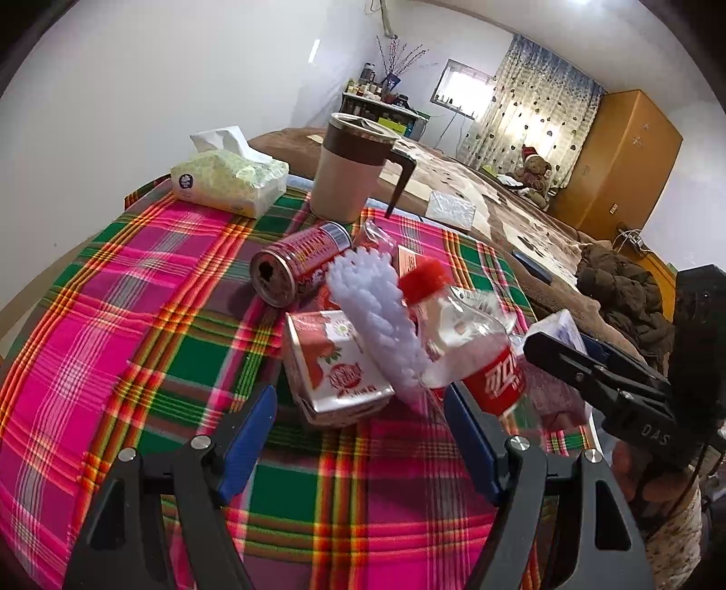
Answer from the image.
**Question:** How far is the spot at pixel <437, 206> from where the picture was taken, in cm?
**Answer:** 47.6 cm

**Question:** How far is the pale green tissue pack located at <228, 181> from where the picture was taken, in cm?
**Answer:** 26.3 cm

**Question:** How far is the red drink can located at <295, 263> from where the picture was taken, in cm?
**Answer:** 19.4 cm

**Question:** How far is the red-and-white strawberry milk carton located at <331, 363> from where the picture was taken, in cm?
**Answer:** 15.7 cm

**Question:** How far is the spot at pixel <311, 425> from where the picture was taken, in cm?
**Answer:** 16.0 cm

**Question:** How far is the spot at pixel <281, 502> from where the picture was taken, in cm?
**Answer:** 12.2 cm

